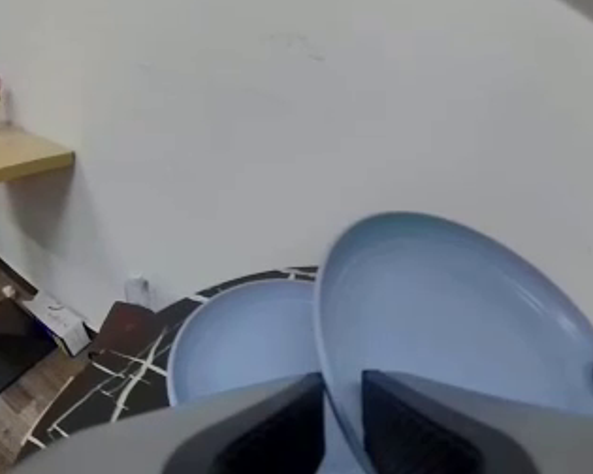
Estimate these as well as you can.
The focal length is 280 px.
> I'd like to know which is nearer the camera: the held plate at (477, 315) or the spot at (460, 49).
It's the held plate at (477, 315).
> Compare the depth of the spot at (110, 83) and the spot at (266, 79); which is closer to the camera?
The spot at (266, 79), it seems.
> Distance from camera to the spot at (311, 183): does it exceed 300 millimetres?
Yep
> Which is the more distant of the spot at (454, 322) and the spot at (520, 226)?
Farther: the spot at (520, 226)
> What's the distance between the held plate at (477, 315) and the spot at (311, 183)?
approx 385 millimetres
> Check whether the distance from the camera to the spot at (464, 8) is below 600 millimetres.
Yep
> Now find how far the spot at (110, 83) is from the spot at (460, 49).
Around 733 millimetres.
